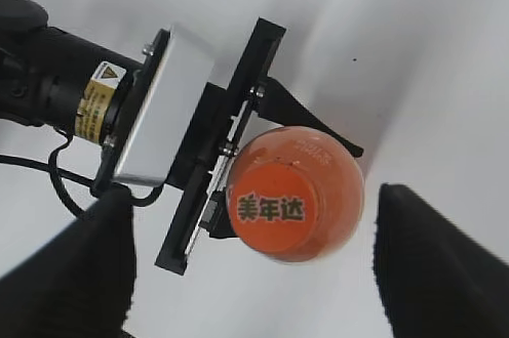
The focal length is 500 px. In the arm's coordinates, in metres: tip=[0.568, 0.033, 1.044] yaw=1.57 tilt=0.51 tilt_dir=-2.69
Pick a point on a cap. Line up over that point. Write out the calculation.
Cap: at (277, 206)
Going straight down, the gripper lands at: (285, 202)
Gap right in the picture ≈ -0.003 m
Gap up in the picture ≈ -0.001 m
Picture right, in the arm's axes = (cos(yaw), sin(yaw)) = (cos(1.57), sin(1.57)) = (0.001, 1.000)
Picture up, in the arm's axes = (-sin(yaw), cos(yaw)) = (-1.000, 0.001)
Move = gap right × picture right + gap up × picture up = -0.003 × (0.001, 1.000) + (-0.001) × (-1.000, 0.001) = (0.001, -0.003) m
New position = tip + move = (0.568, 0.033) + (0.001, -0.003) = (0.569, 0.030) m
Length of the move = √(0.001² + (-0.003)²) = 0.003 m
Already lined up (within 0.02 m)? 0.003 < 0.02, so yes
